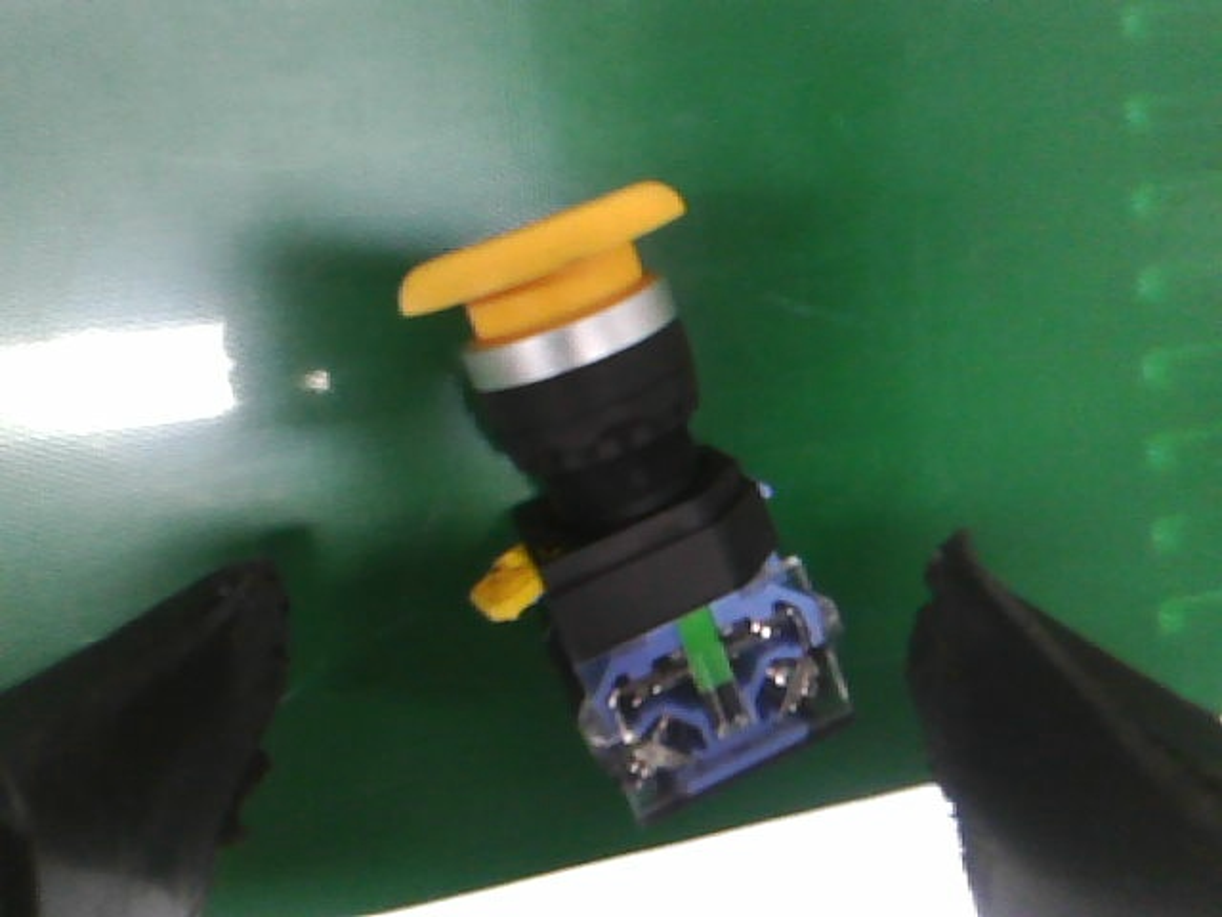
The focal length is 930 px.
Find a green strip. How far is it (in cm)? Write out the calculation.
Location: (697, 629)
Opposite edges: (691, 611), (716, 686)
Apparent size = √((716 - 691)² + (686 - 611)²) = 79 px
True size ≈ 1.1 cm
Depth = focal length · true size / apparent size = 930 · 1.1 / 79 = 12.9 cm
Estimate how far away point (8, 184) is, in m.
0.127
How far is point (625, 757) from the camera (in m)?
0.123
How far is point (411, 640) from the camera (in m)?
0.144
